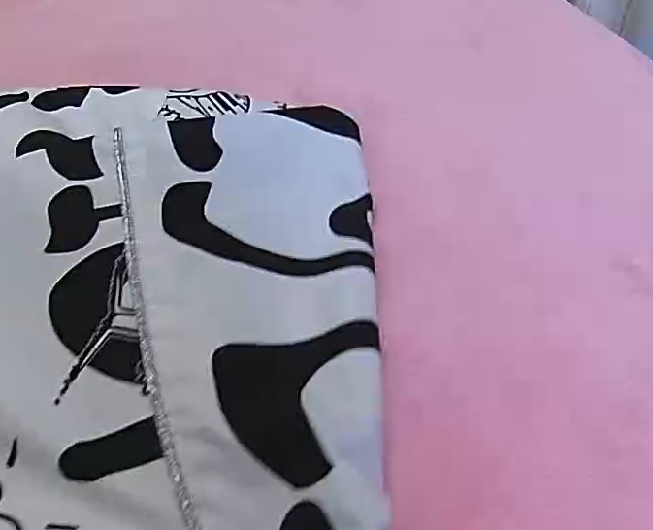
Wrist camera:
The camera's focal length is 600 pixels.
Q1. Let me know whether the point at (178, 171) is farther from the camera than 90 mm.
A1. Yep

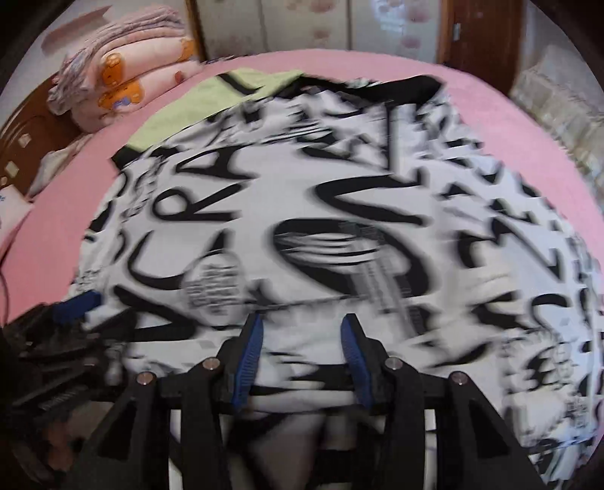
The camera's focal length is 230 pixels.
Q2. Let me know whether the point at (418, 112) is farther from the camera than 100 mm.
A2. Yep

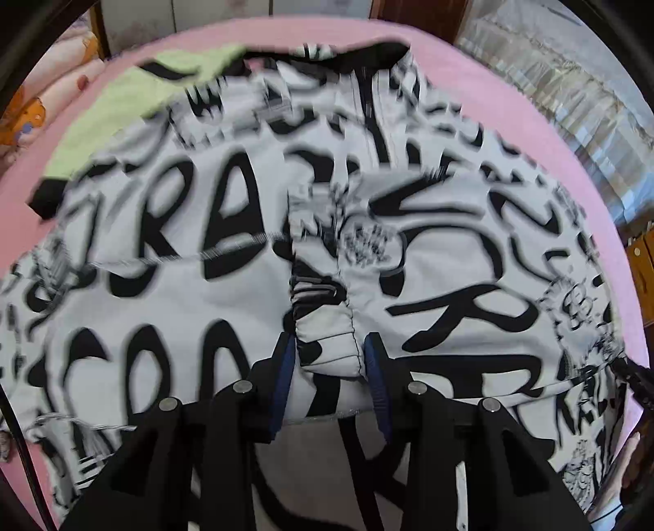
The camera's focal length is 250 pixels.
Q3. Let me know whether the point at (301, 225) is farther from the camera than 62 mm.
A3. Yep

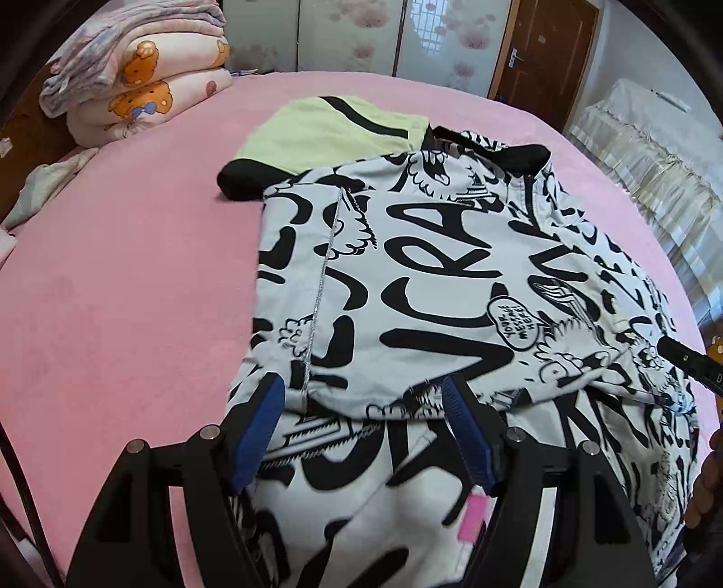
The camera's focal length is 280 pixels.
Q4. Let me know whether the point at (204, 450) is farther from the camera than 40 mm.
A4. Yep

